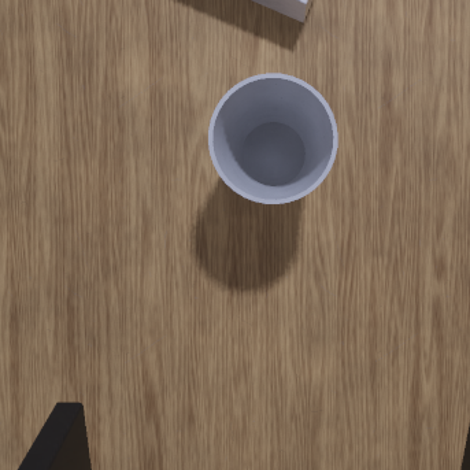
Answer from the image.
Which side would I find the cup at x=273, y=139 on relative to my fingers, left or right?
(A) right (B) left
(B) left
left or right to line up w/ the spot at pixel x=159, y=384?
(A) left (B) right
(A) left
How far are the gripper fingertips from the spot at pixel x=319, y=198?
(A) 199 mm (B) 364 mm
(B) 364 mm
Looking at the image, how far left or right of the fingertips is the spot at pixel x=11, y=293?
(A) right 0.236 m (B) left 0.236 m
(B) left 0.236 m
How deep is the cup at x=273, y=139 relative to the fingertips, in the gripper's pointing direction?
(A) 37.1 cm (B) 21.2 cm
(A) 37.1 cm
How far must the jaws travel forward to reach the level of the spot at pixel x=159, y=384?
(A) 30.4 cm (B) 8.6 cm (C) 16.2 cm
(A) 30.4 cm
